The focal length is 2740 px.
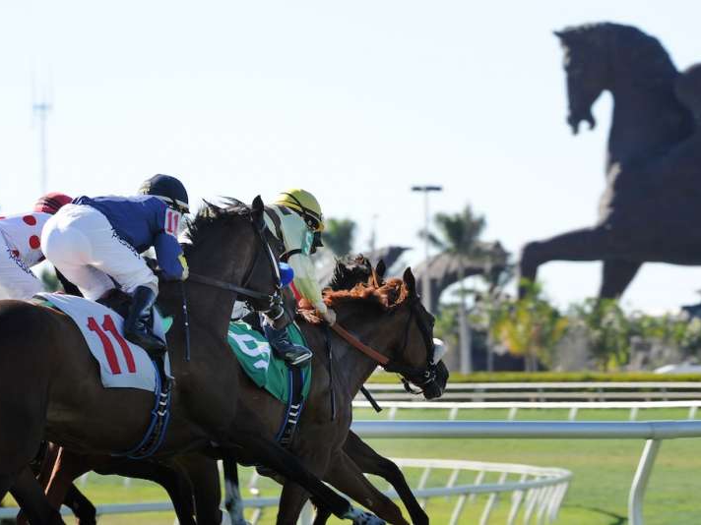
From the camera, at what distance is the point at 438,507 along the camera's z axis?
21.9 m

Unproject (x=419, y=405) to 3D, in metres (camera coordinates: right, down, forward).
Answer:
(0.69, 1.42, 27.26)

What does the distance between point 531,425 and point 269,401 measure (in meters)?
1.11

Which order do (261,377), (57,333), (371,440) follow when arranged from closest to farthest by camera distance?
(57,333), (261,377), (371,440)

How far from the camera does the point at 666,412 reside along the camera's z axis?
37793 millimetres

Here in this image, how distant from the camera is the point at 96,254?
377 inches

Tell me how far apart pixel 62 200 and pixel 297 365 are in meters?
1.43

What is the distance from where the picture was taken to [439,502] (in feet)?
74.5

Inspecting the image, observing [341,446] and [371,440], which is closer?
[341,446]

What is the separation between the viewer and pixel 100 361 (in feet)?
28.9

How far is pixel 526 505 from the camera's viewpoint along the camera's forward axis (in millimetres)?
17229

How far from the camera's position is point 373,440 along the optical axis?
987 inches

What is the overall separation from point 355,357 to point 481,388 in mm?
34489

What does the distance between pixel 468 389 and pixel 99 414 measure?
40984mm

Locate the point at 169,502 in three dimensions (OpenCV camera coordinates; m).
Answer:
(-0.87, 1.16, 13.18)

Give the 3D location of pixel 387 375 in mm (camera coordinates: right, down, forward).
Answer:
(833, 2545, 61903)

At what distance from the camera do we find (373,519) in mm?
10265

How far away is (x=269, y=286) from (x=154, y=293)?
1624 mm

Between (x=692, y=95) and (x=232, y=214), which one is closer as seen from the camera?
(x=232, y=214)

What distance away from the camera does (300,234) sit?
12.6 m

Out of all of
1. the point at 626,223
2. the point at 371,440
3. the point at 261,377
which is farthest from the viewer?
the point at 626,223

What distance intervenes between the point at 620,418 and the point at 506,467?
61.0 ft
